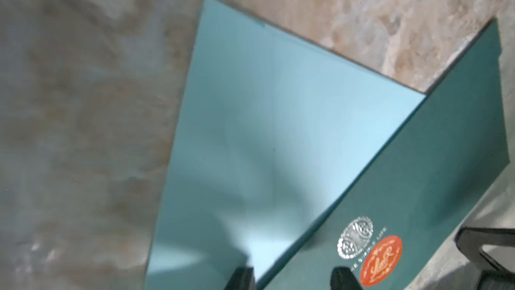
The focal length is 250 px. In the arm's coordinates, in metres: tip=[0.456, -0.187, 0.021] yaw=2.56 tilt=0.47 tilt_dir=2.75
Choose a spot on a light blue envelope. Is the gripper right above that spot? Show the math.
Light blue envelope: pixel (267, 138)
Where the gripper would land: (279, 253)
Offset right in the picture ≈ -0.005 m
Offset up in the picture ≈ 0.051 m
Picture right, in the arm's axes = (cos(yaw), sin(yaw)) = (cos(2.56), sin(2.56)) = (-0.836, 0.549)
Picture up, in the arm's axes = (-sin(yaw), cos(yaw)) = (-0.549, -0.836)
Move = offset right × picture right + offset up × picture up = -0.005 × (-0.836, 0.549) + 0.051 × (-0.549, -0.836) = (-0.024, -0.045) m
New position = tip + move = (0.456, -0.187) + (-0.024, -0.045) = (0.432, -0.232) m
Length of the move = √((-0.024)² + (-0.045)²) = 0.051 m
Lined up (within 0.02 m)? 0.051 ≥ 0.02, so no
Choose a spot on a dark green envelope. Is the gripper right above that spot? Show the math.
Dark green envelope: pixel (423, 177)
Where the gripper would land: (279, 253)
Offset right in the picture ≈ 0.084 m
Offset up in the picture ≈ 0.012 m
Picture right, in the arm's axes = (cos(yaw), sin(yaw)) = (cos(2.56), sin(2.56)) = (-0.836, 0.549)
Picture up, in the arm's axes = (-sin(yaw), cos(yaw)) = (-0.549, -0.836)
Move = offset right × picture right + offset up × picture up = 0.084 × (-0.836, 0.549) + 0.012 × (-0.549, -0.836) = (-0.077, 0.036) m
New position = tip + move = (0.456, -0.187) + (-0.077, 0.036) = (0.379, -0.151) m
Length of the move = √((-0.077)² + 0.036²) = 0.085 m
Lined up (within 0.02 m)? 0.085 ≥ 0.02, so no
